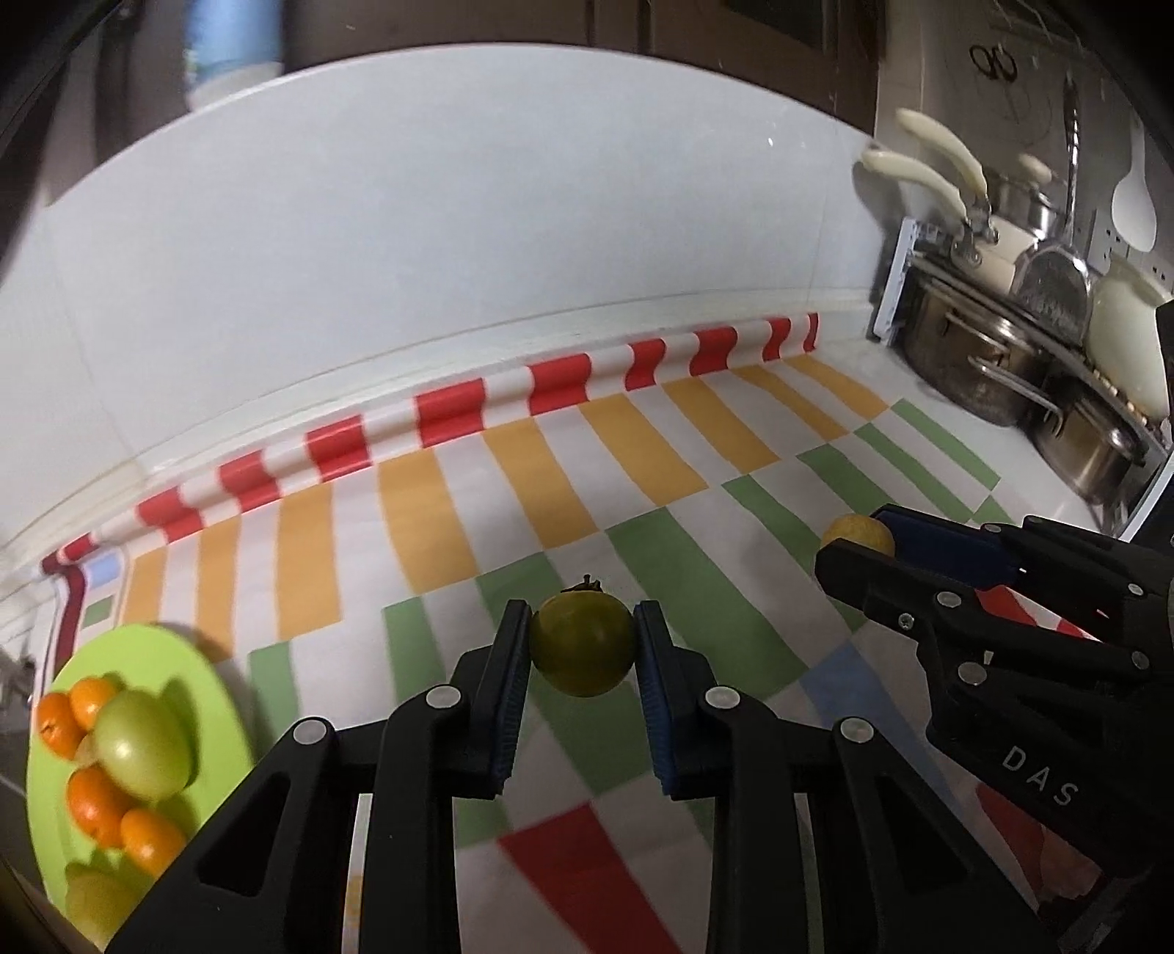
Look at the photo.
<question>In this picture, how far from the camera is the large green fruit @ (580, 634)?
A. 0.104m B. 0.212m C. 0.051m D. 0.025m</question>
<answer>A</answer>
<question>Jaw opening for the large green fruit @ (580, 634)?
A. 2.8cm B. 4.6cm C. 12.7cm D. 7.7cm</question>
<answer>A</answer>
